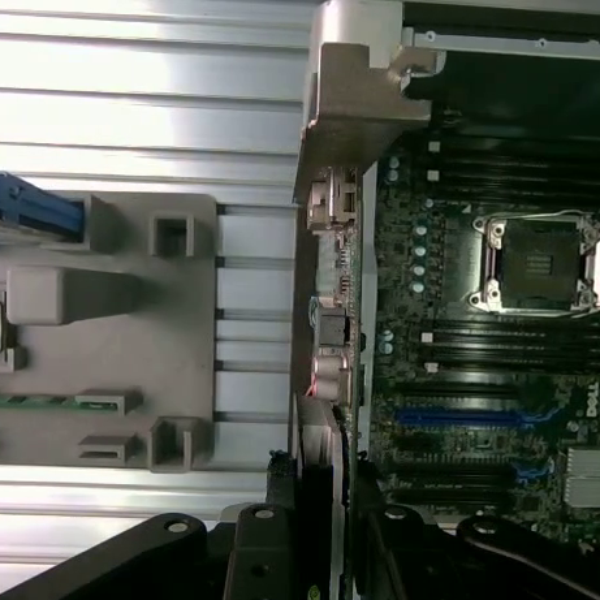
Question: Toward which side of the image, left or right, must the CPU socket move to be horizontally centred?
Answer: Left.

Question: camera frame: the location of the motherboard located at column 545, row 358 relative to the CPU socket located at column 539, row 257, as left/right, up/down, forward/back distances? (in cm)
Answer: Right: 0.7 centimetres, down: 7.6 centimetres and forward: 0.4 centimetres.

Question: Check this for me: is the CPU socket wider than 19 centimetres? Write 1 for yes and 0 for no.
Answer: 0

